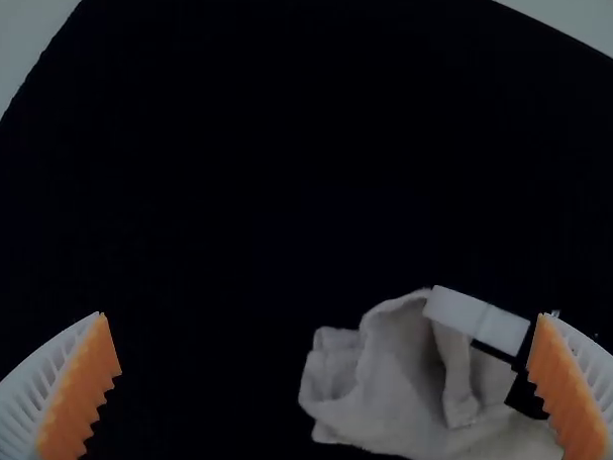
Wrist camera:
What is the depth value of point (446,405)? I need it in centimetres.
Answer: I'd say 35.3 centimetres.
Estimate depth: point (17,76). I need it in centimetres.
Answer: Close to 44.0 centimetres.
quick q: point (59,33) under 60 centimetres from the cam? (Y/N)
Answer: Y
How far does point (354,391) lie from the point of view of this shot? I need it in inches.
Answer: Roughly 13.1 inches from the viewpoint.
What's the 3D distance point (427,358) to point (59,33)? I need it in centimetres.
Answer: I'd say 45.5 centimetres.
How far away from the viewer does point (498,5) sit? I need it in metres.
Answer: Around 0.672 metres.
